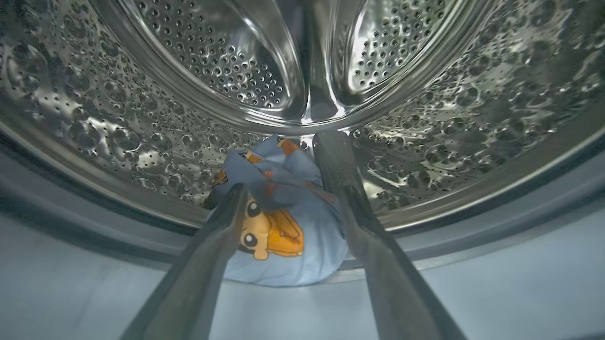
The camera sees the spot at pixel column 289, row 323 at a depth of 15.7 centimetres.
